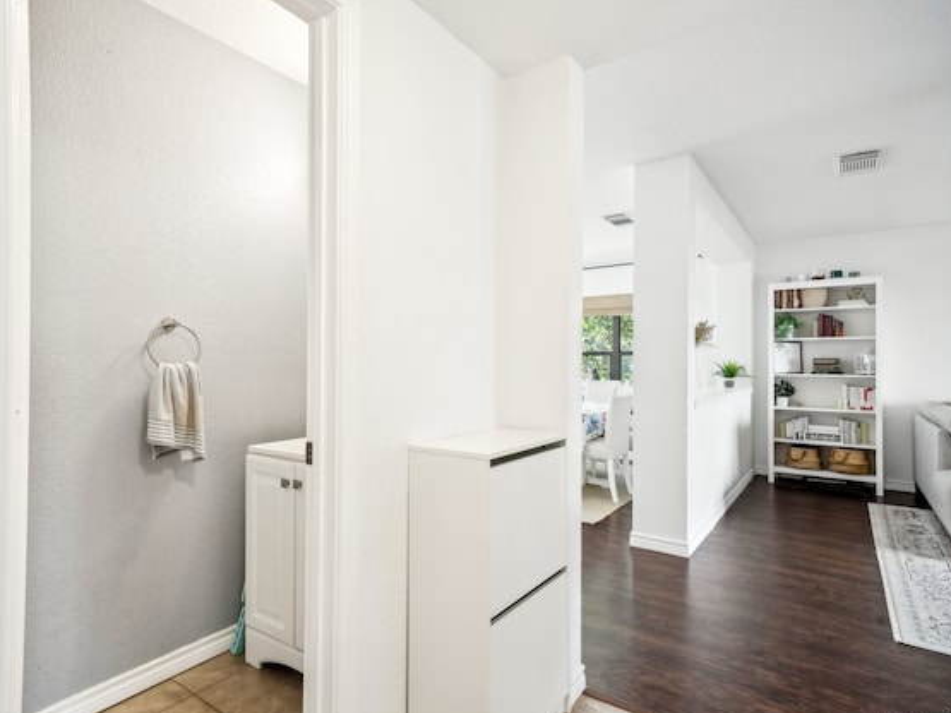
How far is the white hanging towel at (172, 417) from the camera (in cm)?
190.7
